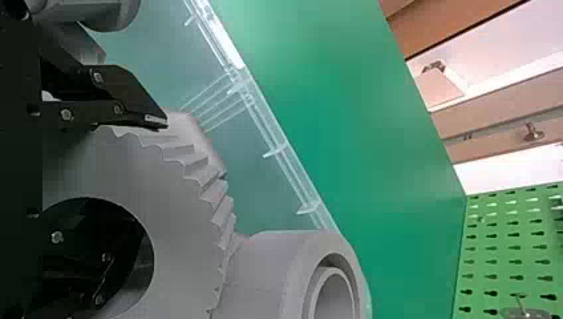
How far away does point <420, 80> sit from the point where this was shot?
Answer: Depth: 2.416 m.
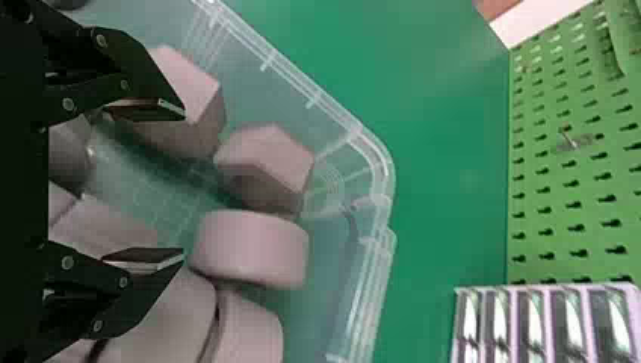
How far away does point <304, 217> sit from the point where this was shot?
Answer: Depth: 0.370 m.
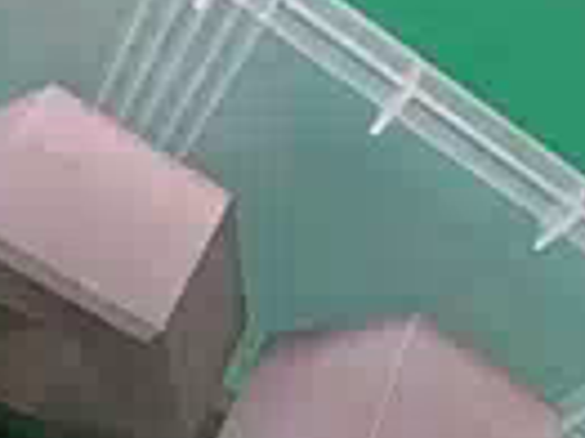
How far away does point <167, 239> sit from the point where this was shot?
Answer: Depth: 0.224 m.
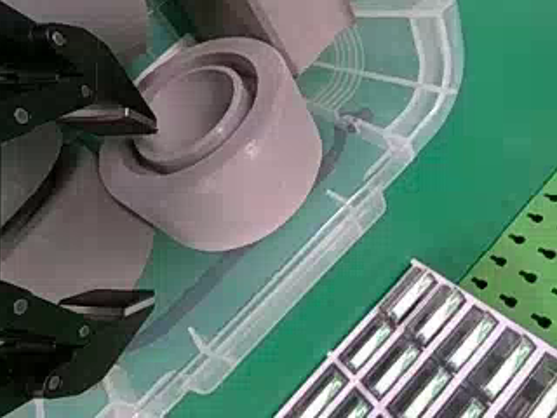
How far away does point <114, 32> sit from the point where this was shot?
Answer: Depth: 0.138 m.
